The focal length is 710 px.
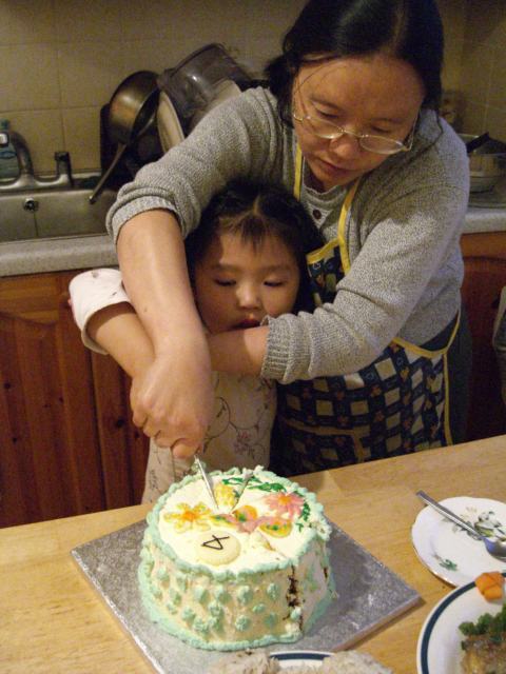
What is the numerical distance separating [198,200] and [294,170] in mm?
200

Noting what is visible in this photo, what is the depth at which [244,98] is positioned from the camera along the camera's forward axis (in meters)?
1.15

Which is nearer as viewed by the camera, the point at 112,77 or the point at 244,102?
the point at 244,102

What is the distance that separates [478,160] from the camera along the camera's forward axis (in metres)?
2.01

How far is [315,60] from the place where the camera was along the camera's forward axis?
0.98m

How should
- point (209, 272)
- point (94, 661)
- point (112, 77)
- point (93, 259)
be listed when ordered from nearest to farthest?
point (94, 661) → point (209, 272) → point (93, 259) → point (112, 77)

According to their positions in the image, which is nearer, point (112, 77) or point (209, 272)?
point (209, 272)

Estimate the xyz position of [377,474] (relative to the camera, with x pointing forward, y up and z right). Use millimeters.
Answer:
(1045, -203, 184)

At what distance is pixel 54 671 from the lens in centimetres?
73

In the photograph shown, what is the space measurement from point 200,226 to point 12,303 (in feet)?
2.34

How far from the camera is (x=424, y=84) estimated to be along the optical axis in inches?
38.6

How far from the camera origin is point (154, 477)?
1.25 metres

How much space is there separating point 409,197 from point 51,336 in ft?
3.41

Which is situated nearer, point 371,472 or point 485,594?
point 485,594

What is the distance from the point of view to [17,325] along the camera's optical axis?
1717mm

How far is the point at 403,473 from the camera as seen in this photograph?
1.05 metres

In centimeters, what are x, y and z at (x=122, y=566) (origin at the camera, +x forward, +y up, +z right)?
(88, -28, -16)

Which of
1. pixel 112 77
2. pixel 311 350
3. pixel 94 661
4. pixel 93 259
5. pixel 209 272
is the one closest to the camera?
pixel 94 661

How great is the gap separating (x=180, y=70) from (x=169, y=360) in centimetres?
133

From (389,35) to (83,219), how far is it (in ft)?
4.72

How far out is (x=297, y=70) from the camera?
1.03 m

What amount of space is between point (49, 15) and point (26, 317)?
3.14 feet

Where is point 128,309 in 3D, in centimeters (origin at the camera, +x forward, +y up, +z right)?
(101, 4, -18)
